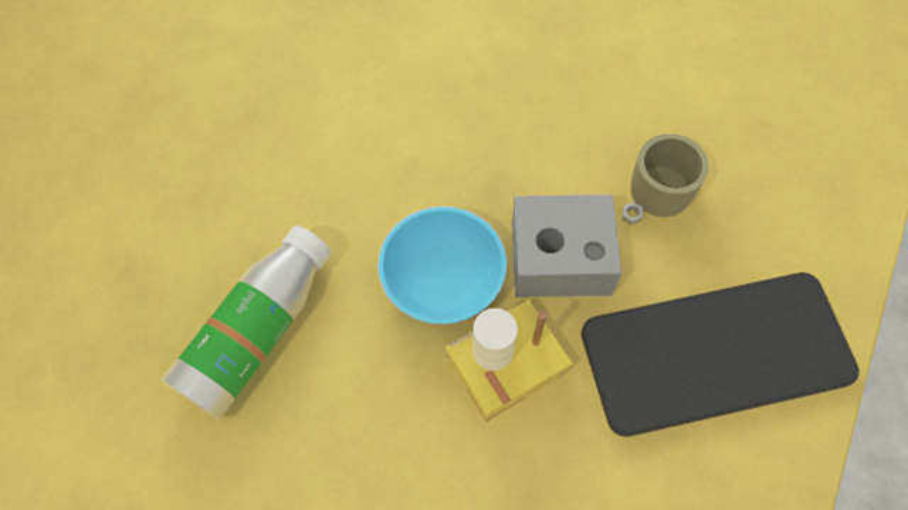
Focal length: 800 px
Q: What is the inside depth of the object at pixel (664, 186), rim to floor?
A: 3 cm
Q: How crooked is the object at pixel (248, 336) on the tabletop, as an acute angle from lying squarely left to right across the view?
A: 58°
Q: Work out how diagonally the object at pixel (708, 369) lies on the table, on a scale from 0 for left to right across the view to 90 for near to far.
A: 12°
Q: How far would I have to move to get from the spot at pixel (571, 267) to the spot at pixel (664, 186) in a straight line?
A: 9 cm
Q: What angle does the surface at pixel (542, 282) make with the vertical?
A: 0°
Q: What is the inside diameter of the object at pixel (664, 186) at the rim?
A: 4 cm
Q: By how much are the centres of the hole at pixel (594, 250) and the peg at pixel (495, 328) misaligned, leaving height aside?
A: 9 cm
